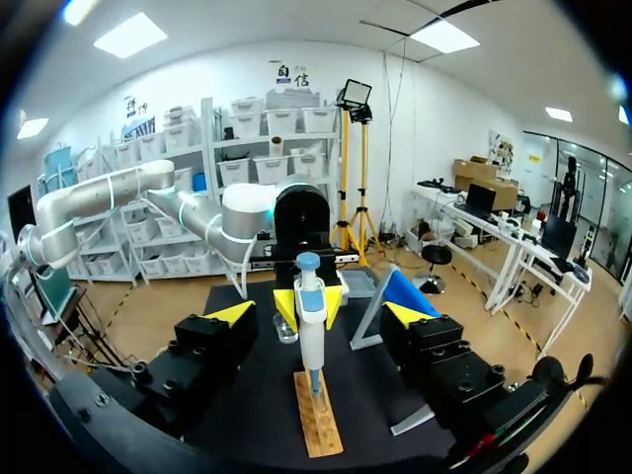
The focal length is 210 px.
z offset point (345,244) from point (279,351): 1.57m
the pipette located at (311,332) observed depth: 0.16m
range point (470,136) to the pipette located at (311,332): 3.94m
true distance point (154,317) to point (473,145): 5.02m
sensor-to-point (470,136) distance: 2.61m
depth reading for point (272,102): 1.93m
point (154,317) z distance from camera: 1.39m
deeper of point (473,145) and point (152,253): point (473,145)
